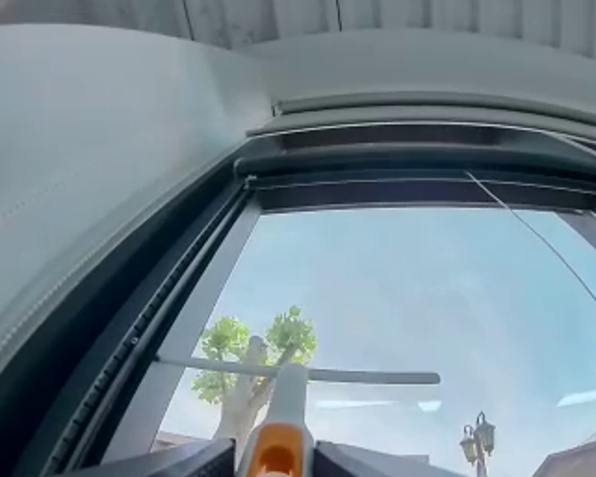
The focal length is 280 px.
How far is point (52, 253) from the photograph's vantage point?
198 millimetres

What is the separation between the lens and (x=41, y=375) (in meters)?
0.138

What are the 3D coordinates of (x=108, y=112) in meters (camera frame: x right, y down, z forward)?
(-0.210, -0.154, 0.281)

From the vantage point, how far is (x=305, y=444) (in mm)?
85

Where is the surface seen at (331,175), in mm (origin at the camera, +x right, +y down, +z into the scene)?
(59, -113, 508)

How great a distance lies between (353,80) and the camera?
1.113 metres

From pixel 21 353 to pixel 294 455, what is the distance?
20.9 centimetres

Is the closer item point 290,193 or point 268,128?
point 290,193

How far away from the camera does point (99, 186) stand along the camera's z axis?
26.3 cm

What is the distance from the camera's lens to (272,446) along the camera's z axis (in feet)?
0.277

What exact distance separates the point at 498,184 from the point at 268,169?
412 millimetres

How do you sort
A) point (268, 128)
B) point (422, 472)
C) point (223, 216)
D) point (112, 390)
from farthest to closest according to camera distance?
point (268, 128)
point (223, 216)
point (112, 390)
point (422, 472)

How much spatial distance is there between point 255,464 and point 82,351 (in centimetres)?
18.6

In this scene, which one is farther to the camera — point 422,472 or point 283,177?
point 283,177

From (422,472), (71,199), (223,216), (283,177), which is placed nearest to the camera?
(422,472)

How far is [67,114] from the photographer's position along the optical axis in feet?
0.736

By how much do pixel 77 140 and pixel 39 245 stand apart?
11.5 cm

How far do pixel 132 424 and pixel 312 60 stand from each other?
1.329 meters

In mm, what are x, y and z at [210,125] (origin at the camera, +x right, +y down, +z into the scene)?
(-168, -229, 545)

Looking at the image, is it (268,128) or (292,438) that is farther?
(268,128)

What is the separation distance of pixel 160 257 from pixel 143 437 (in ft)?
0.632

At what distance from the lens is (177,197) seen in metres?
0.383

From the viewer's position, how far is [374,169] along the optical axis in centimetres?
50.2
